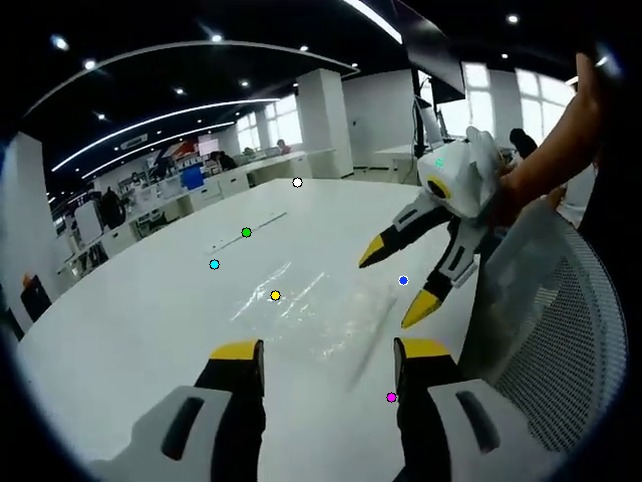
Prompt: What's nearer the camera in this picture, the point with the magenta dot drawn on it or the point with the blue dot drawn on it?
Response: Should be the point with the magenta dot drawn on it.

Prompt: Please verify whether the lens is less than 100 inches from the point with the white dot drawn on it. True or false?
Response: True

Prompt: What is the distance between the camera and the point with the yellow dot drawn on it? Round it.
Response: Maybe 14 inches.

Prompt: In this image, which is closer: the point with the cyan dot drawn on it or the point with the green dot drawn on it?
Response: Pretty sure it's the point with the cyan dot drawn on it.

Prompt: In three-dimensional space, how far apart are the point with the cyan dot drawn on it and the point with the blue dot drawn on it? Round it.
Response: roughly 17 inches

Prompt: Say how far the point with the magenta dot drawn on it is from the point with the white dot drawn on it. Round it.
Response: Just about 47 inches.

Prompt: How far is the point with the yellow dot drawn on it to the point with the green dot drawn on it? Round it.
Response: Best guess: 14 inches.

